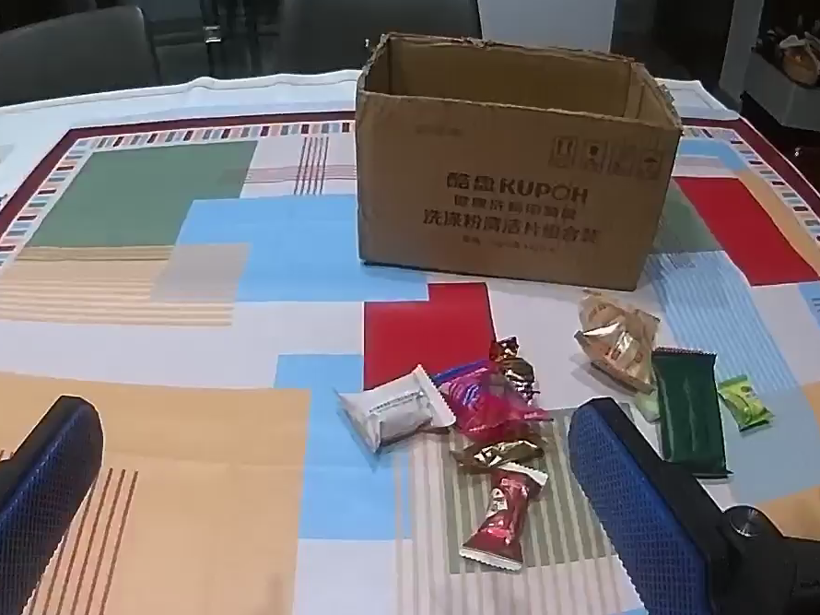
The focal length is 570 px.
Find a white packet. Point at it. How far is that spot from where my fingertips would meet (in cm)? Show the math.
Where the fingertips would meet: pixel (334, 388), depth ≈ 13.1 cm
White packet: pixel (397, 409), depth ≈ 32.6 cm
Ahead = object depth - fingertip depth = 32.6 - 13.1 = 19.5 cm
Right of the fingertips ≈ 3.7 cm
Down from the fingertips ≈ 6.6 cm
Total distance = sqrt(ahead^2 + right^2 + down^2) = sqrt(19.5^2 + 3.7^2 + 6.6^2) = 20.9 cm
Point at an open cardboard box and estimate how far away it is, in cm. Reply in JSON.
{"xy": [512, 177], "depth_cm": 38.5}
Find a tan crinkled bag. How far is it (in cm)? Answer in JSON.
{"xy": [616, 336], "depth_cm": 34.5}
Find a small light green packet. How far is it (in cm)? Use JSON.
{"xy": [743, 403], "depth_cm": 31.2}
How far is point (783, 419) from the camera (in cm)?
30.4
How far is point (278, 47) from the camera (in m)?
1.035
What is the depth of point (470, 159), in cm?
38.6
